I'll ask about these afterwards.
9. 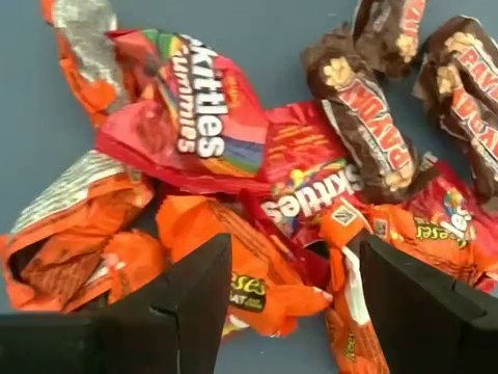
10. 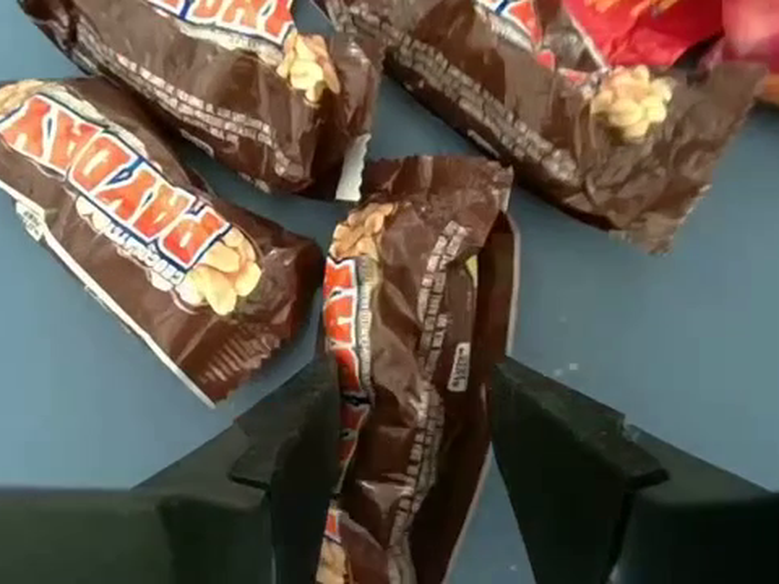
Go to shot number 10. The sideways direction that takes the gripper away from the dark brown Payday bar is right.
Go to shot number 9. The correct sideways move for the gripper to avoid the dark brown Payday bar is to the left.
